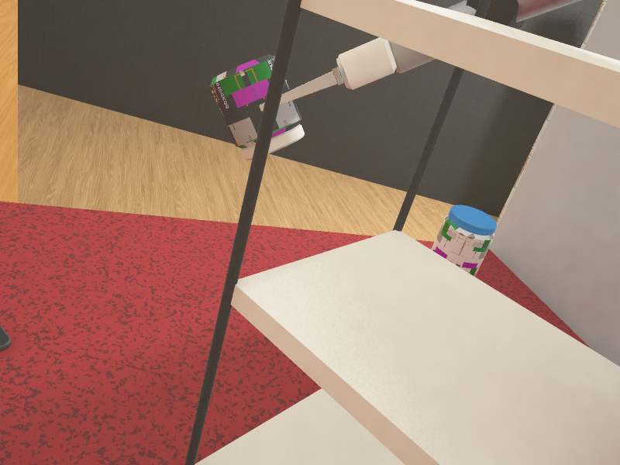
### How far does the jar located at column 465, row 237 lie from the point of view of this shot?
It's 791 millimeters away.

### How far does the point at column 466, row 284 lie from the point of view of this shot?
It's 431 millimeters away.

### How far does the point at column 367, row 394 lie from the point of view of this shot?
It's 289 millimeters away.

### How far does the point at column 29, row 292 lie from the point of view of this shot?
It's 593 millimeters away.

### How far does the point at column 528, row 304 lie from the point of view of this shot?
It's 878 millimeters away.

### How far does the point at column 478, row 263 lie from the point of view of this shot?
It's 818 millimeters away.

